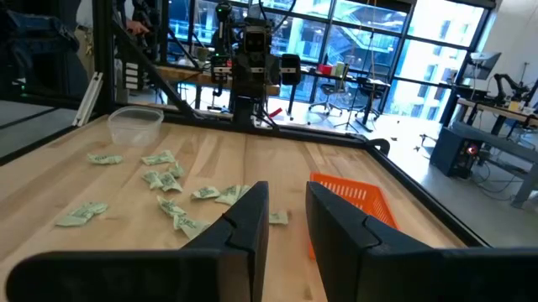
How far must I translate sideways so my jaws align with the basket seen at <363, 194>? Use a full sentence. The lateral move that lines the hand up with the basket seen at <363, 194> is 14.2 centimetres to the right.
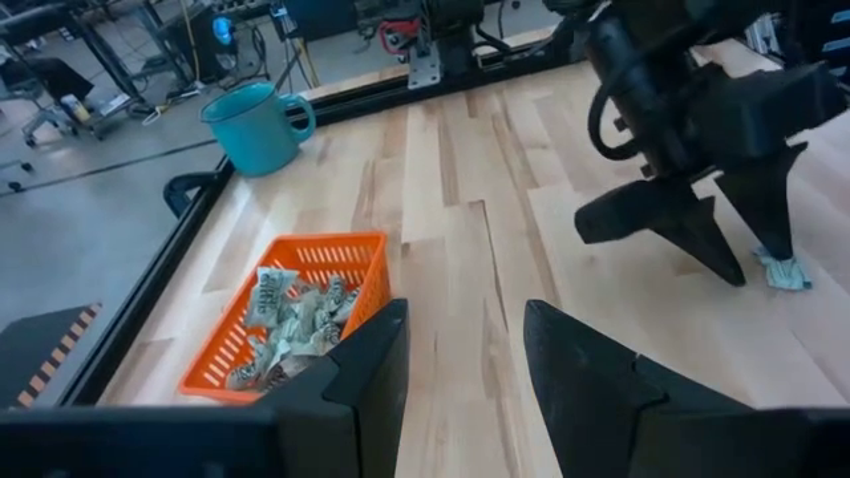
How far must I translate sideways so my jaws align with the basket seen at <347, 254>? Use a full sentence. The lateral move that lines the hand up with the basket seen at <347, 254> is 8.1 centimetres to the left.
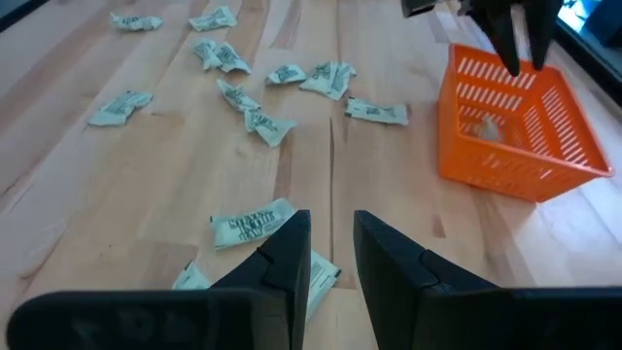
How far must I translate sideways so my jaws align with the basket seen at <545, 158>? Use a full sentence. The lateral move that lines the hand up with the basket seen at <545, 158> is 15.3 centimetres to the right.
